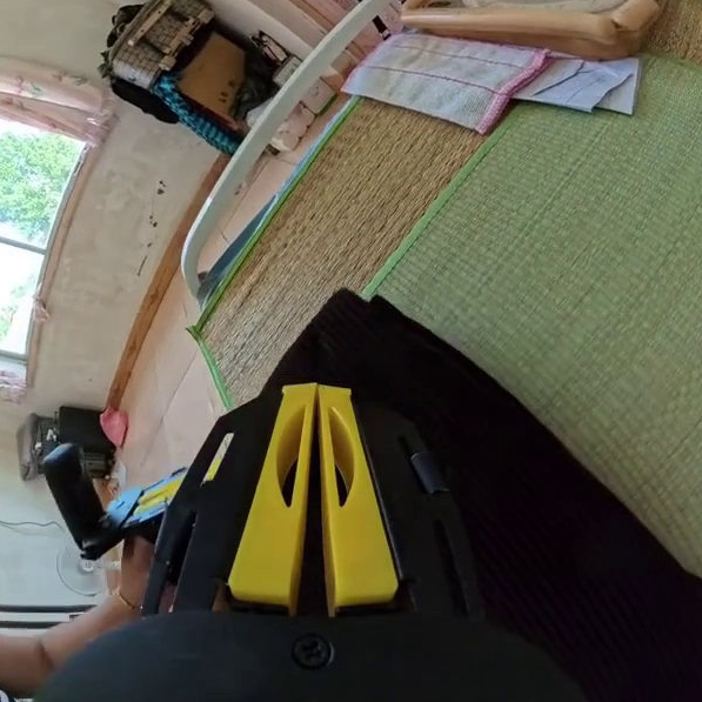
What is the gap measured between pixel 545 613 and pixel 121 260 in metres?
3.559

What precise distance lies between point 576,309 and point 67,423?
438.2cm

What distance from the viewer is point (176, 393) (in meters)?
2.340

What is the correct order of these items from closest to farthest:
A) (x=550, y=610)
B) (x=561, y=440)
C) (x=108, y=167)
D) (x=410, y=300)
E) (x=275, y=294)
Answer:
(x=550, y=610) < (x=561, y=440) < (x=410, y=300) < (x=275, y=294) < (x=108, y=167)

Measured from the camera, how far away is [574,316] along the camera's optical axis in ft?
0.873

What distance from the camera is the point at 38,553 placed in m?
1.976

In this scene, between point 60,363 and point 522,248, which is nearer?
point 522,248

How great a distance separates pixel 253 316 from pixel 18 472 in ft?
14.606

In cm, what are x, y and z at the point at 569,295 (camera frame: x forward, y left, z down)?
(27.3, -20.4, -5.7)

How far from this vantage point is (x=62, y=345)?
2680 millimetres

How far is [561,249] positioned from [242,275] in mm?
542

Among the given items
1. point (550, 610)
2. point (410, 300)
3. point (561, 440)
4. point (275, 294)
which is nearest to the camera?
point (550, 610)

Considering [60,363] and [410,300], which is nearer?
[410,300]

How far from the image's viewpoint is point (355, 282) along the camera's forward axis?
0.443 m

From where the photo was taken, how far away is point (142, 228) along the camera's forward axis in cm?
258.5

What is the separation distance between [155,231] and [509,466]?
3350mm

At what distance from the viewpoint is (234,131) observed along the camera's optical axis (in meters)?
1.985

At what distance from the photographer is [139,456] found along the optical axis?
267.7 cm

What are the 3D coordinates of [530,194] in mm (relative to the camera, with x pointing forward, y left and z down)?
(316, -197, -173)

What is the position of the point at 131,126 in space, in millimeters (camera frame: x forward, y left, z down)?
(2003, 1706, -1942)

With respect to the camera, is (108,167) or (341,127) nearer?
(341,127)

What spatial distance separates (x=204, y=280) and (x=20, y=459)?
427.7 centimetres

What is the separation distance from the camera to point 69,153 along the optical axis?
1.877 meters
